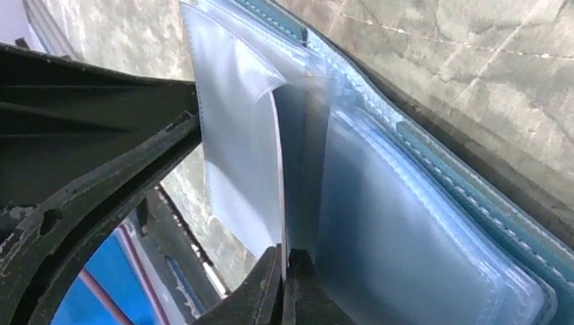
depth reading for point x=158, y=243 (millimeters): 395
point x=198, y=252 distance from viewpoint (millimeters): 312
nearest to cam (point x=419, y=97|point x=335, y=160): point x=419, y=97
